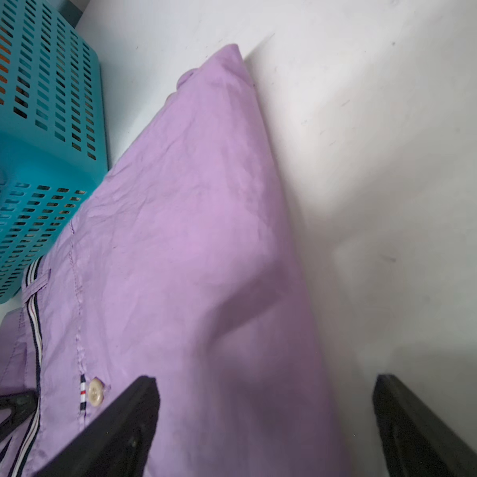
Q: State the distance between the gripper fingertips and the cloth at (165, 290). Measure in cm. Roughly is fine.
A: The fingertips are 7 cm from the cloth at (165, 290).
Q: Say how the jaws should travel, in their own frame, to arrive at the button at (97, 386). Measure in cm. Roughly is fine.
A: In the end effector's own frame, reaching the button at (97, 386) takes a move of 10 cm left, 6 cm down and 4 cm forward.
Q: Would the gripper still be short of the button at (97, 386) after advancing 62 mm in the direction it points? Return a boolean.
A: False
